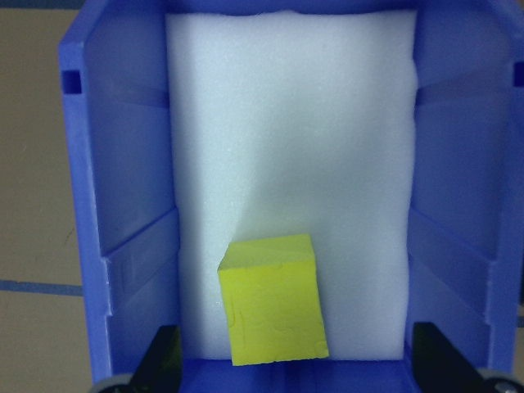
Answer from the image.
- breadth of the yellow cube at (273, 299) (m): 0.057
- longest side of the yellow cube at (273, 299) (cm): 8.1
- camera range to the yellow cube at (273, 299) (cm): 22.4
